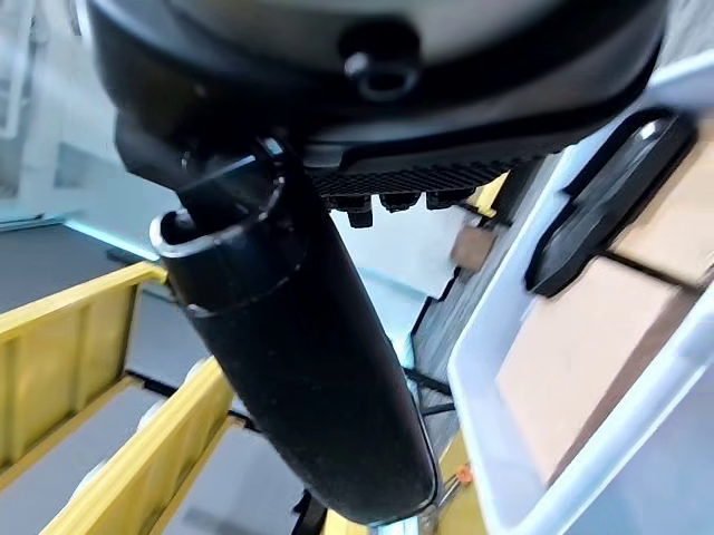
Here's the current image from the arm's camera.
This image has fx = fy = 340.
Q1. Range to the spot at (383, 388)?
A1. Approx. 0.074 meters

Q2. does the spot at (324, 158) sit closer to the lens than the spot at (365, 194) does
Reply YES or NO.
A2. YES

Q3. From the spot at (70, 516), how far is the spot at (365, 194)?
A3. Approx. 0.645 meters

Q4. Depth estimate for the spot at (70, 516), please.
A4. Approx. 0.454 meters

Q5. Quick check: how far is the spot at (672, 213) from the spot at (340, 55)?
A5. Approx. 0.487 meters

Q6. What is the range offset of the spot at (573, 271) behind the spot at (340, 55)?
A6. Approx. 0.429 meters

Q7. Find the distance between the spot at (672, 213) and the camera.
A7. Approx. 0.380 meters

